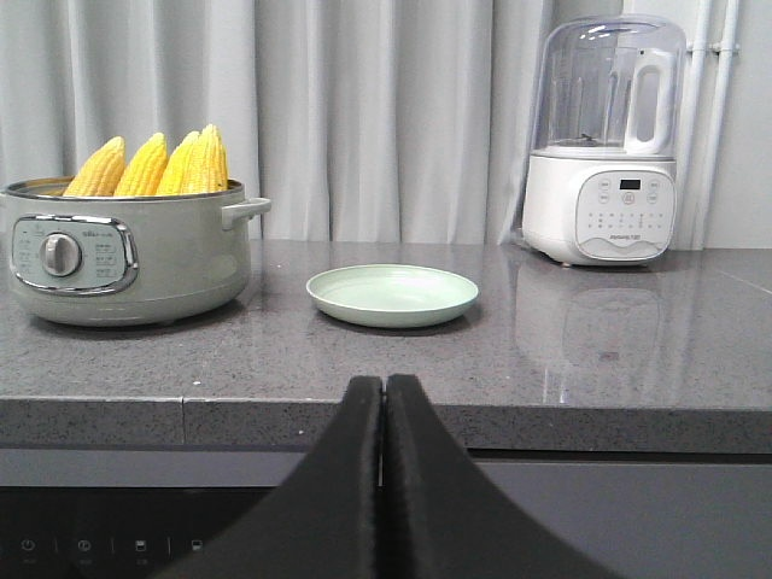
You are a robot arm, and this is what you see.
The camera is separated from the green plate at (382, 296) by 723 mm.
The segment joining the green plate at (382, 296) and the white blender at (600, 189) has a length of 372 mm.
